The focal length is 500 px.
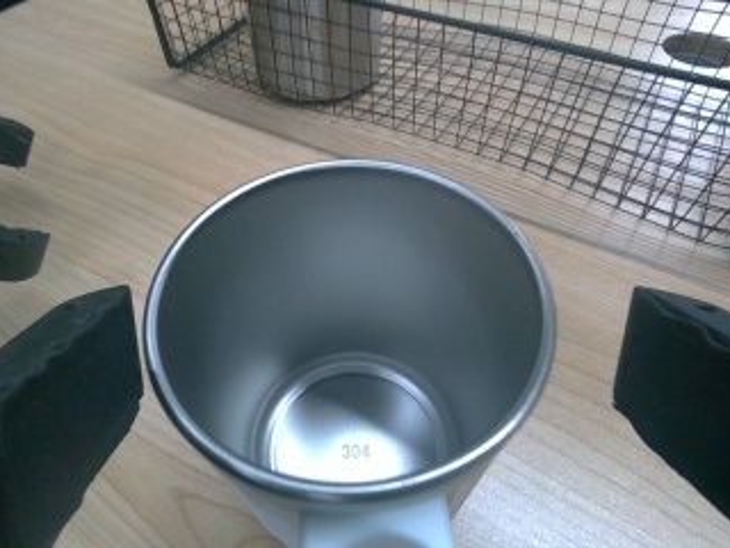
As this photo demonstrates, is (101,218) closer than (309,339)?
No

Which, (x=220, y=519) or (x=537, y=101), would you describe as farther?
(x=537, y=101)

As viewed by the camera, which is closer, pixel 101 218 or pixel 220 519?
pixel 220 519

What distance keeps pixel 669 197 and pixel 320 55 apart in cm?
21.2

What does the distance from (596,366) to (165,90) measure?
1.056 feet

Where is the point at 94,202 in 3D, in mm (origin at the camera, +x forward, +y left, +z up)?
(275, 156, 41)

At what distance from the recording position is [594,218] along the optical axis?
0.260 metres

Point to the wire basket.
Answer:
(557, 103)

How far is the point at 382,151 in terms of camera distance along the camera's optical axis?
296 millimetres

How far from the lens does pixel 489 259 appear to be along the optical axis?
0.122 m

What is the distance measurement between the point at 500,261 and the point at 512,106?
23.7cm

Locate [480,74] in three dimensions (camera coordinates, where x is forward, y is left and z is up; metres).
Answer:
(0.347, -0.079, 0.138)

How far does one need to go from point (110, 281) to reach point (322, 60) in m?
0.183

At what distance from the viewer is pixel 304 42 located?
0.976ft

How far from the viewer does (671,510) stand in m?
0.175

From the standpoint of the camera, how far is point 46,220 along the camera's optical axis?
0.266 m

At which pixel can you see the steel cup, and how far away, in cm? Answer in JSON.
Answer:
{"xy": [347, 343], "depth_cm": 15.2}

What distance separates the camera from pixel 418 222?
128 mm

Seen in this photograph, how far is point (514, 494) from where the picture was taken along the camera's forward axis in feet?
0.585
